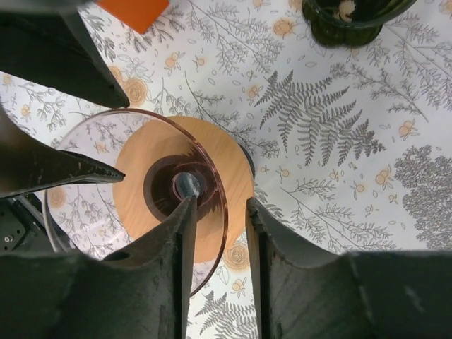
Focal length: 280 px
- end effector to the orange box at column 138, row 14 axial: 0.276 meters
- end effector lateral offset to the orange box: left: 0.098 meters
